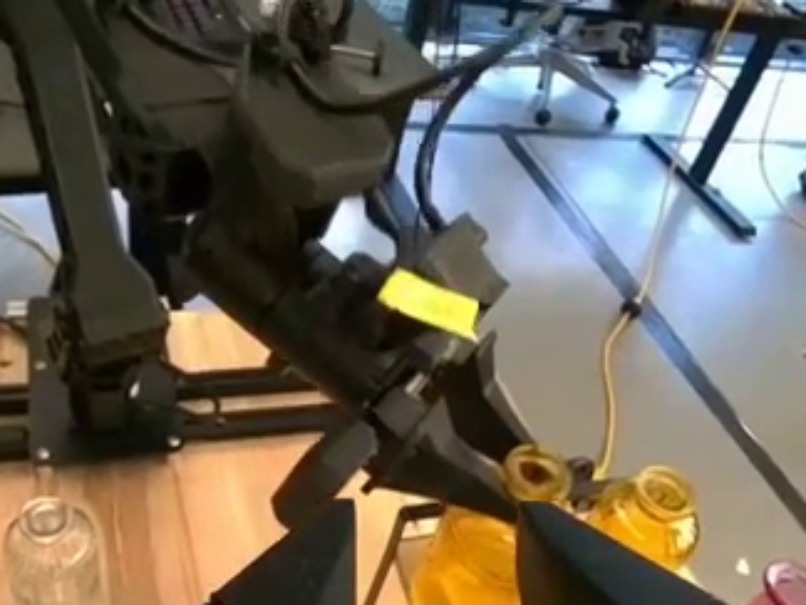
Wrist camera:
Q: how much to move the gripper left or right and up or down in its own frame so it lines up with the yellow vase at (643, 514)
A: Right 14.1 centimeters; down 16.9 centimeters
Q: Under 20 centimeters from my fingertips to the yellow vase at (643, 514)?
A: No
